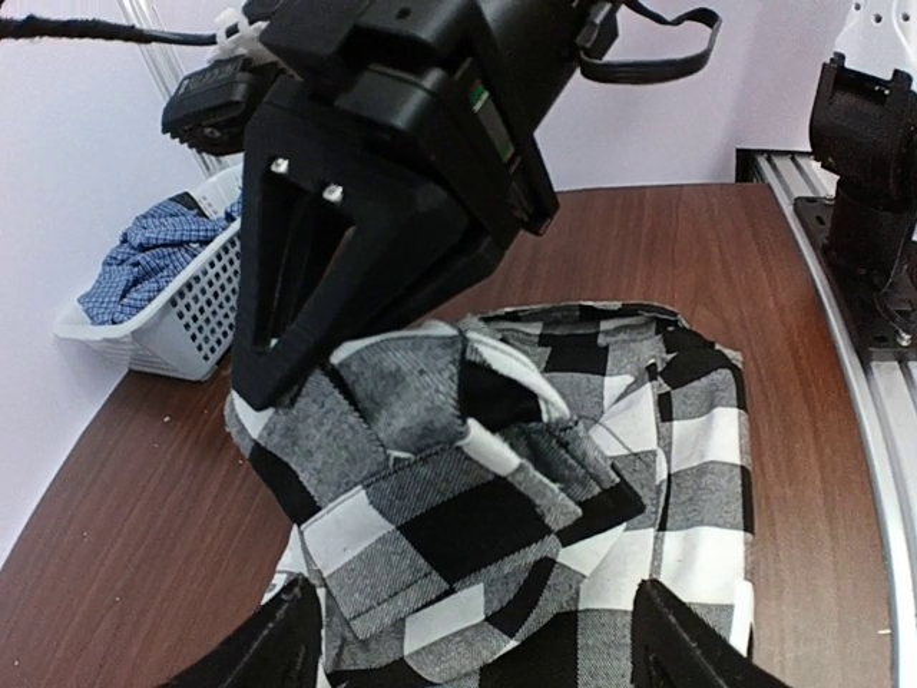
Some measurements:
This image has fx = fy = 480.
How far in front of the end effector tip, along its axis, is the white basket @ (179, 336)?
27.6 cm

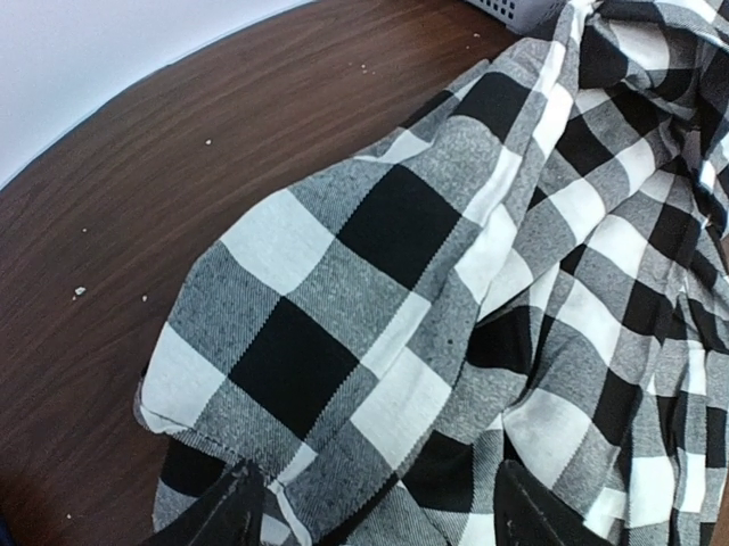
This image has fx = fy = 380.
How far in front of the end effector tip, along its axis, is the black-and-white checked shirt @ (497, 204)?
9.4 cm

